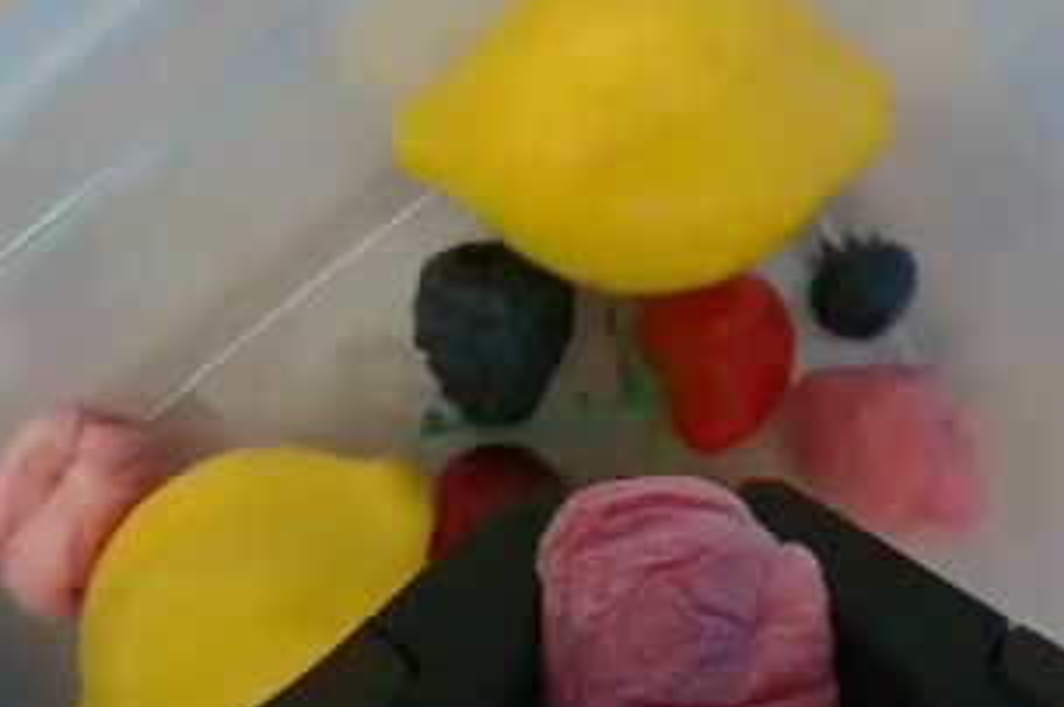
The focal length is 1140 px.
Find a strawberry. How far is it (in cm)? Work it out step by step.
Pixel: (719, 341)
Edge pixels: (659, 386), (793, 327)
Span in pixels = sqrt((793 - 659)^2 + (386 - 327)^2) = 146 px
Real span ≈ 2.1 cm
Distance from the camera = focal length * real span / span in pixels = 1140 * 2.1 / 146 = 16.4 cm
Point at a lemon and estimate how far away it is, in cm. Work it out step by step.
Pixel: (267, 547)
Edge pixels: (82, 693), (390, 462)
Span in pixels = sqrt((390 - 82)^2 + (693 - 462)^2) = 385 px
Real span ≈ 5.0 cm
Distance from the camera = focal length * real span / span in pixels = 1140 * 5.0 / 385 = 14.8 cm
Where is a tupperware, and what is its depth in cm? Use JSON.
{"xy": [120, 229], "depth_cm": 17.8}
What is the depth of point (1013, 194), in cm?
17.3
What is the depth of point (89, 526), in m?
0.15
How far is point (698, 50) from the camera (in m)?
0.14
